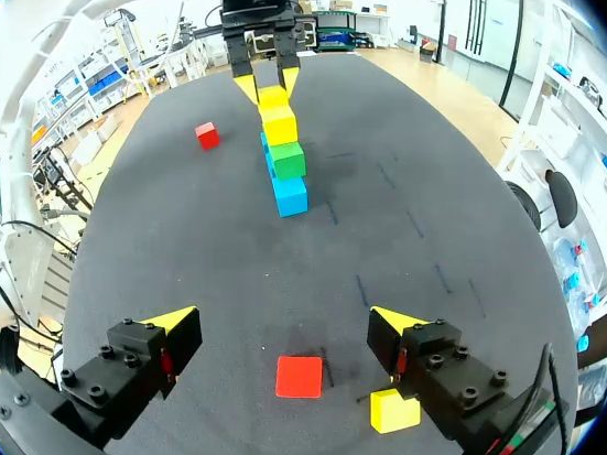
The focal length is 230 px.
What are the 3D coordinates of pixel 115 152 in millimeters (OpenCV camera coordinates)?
(-2003, -817, 1793)

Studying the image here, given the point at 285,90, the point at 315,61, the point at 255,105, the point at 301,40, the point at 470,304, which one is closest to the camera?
the point at 470,304

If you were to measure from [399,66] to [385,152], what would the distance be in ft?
11.274

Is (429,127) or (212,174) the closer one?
(212,174)

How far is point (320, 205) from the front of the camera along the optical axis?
25.0 centimetres

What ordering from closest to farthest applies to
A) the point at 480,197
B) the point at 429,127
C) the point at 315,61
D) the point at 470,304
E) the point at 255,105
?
the point at 470,304 → the point at 480,197 → the point at 429,127 → the point at 255,105 → the point at 315,61

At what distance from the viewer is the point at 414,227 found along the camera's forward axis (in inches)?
8.95

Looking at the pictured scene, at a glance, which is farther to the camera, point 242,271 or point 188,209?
point 188,209

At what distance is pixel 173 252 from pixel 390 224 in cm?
23.6

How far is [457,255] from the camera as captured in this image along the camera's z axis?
0.672 feet

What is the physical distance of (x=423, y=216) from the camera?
0.234m

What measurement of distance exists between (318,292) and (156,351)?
0.499ft

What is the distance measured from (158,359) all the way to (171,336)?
0.046ft

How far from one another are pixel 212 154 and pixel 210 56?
3.763 metres

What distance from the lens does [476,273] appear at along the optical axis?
0.191 metres

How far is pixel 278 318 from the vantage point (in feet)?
0.609

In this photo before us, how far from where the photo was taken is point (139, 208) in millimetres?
270

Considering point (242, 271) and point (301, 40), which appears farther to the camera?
point (301, 40)

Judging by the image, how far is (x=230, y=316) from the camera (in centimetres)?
18.8

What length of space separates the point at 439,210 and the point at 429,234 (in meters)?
0.038

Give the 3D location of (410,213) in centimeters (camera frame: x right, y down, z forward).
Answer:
(11.8, -1.6, 23.8)

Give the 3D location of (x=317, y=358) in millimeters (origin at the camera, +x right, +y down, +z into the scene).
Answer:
(10, 89, 140)

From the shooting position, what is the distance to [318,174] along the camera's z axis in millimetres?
277
